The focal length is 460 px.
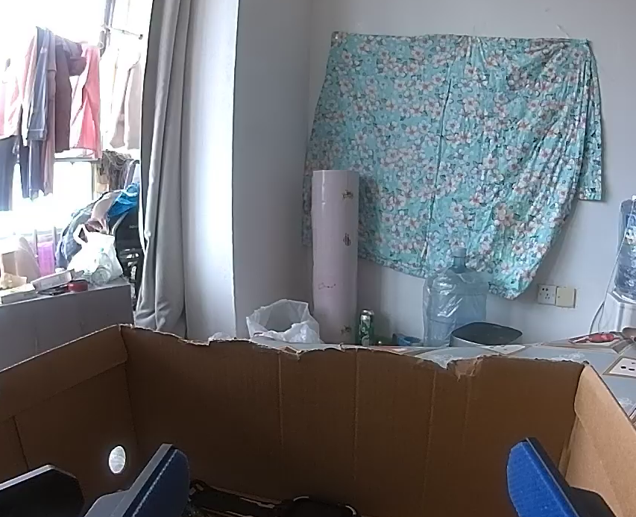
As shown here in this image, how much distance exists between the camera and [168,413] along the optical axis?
0.29 m

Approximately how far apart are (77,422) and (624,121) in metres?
2.07

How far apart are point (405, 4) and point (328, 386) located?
217.0 cm

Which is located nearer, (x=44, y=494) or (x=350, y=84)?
(x=44, y=494)

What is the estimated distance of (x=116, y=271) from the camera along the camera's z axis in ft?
5.28

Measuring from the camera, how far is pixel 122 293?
1.50m

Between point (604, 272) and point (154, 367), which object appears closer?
point (154, 367)

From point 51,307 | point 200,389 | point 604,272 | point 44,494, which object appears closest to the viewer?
point 44,494

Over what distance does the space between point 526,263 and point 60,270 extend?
1.90 meters

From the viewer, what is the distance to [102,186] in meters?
2.76

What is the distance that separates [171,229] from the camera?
73.15 inches

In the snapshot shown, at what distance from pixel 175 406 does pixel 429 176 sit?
1863 millimetres

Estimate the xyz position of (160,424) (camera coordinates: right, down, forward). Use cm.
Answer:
(-11.1, 11.2, 29.0)

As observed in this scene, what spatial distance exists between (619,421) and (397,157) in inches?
78.19

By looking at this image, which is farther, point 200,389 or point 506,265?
point 506,265

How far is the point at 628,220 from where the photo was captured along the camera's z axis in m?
1.47

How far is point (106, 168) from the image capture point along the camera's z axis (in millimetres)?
2736

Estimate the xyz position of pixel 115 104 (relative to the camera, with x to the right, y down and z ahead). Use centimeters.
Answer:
(-116.2, -92.5, 237.7)

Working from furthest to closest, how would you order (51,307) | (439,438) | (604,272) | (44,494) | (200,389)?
(604,272) → (51,307) → (200,389) → (439,438) → (44,494)

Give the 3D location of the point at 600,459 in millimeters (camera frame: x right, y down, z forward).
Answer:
(119, 81, 153)

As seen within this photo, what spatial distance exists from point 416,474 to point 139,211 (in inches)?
72.14

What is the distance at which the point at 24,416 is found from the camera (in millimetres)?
209

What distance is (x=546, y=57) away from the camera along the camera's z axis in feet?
5.53
